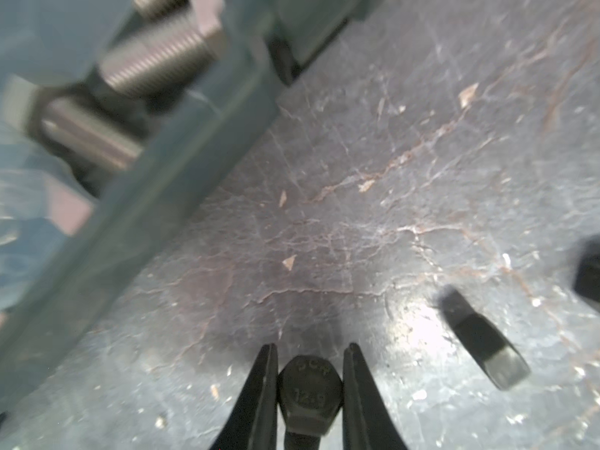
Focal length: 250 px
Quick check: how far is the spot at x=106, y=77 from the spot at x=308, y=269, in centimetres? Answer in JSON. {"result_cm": 9}
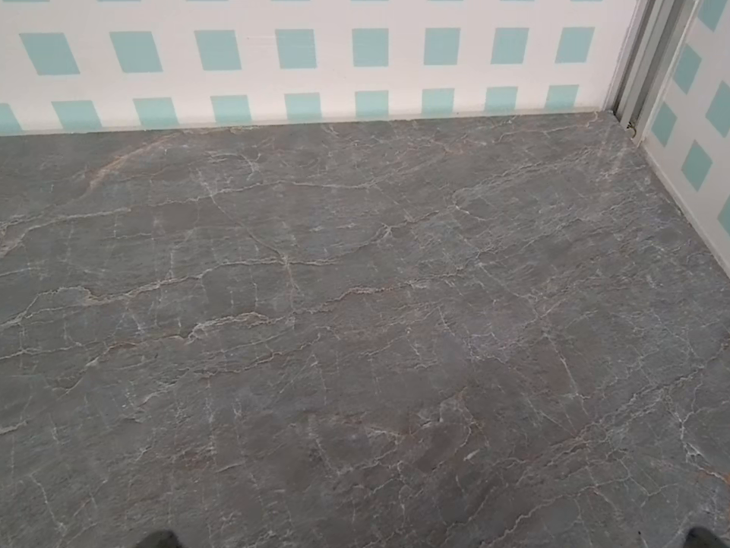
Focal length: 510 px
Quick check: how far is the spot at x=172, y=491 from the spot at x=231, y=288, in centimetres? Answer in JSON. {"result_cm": 11}
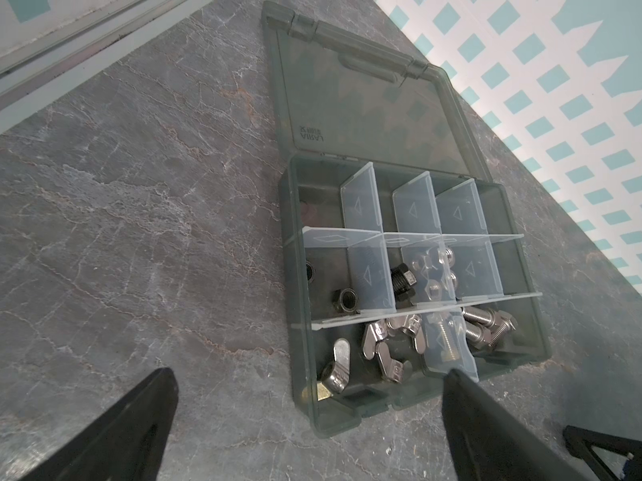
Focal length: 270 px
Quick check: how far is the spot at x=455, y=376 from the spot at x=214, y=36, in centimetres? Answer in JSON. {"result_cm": 34}
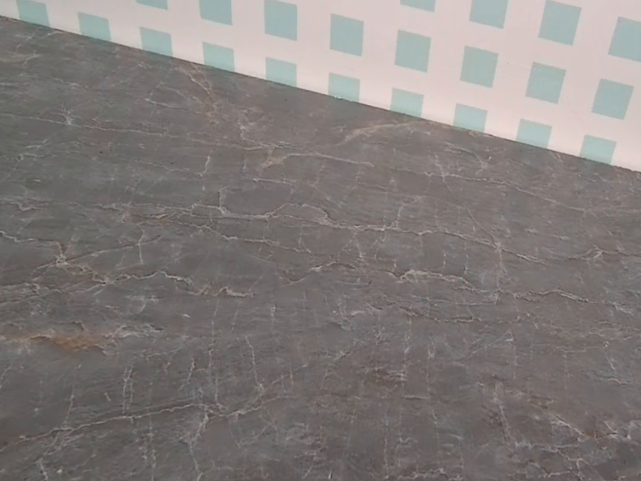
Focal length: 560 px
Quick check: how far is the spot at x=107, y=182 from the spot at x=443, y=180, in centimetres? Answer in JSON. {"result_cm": 21}
